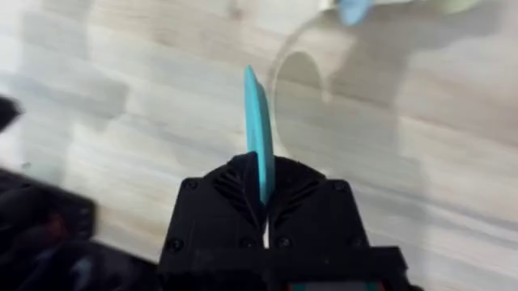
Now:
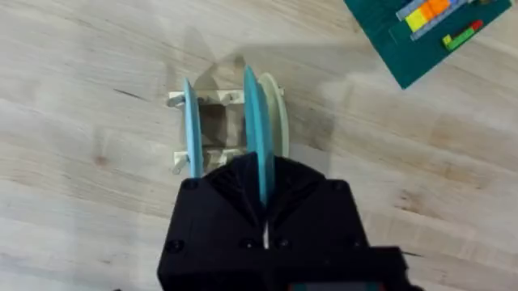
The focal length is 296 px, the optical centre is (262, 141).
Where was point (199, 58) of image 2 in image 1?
out of view
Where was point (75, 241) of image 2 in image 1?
[209, 108]
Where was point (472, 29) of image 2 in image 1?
out of view
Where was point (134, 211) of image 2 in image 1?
[267, 75]
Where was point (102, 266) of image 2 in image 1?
[234, 136]
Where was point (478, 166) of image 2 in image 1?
out of view
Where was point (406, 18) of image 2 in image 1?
out of view
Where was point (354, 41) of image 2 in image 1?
out of view
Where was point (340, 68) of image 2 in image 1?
out of view
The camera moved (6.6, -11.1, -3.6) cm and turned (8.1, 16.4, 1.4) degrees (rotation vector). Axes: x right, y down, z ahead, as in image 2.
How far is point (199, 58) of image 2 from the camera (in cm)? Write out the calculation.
Match in image 1: out of view, so can't triangulate
Estimated depth ≈ 33.3 cm
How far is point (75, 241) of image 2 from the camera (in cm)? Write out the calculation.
Match in image 1: (209, 108)
Lens distortion: small
Without the rotation = (209, 108) rotated by (-8.1, -16.4, -1.4) degrees = (114, 152)
Parallax in y = 152 - 241 = -89 px
Pixels from centre = 152 - 141 = 11 px
Depth = (focal length * move down - pixels from centre * move ahead) / parallax = (296 * (-11.1) - 11 * (-3.6)) / (-89) = (-3285.6 - (-39.6)) / (-89) = -3246 / (-89) = 36.5 cm
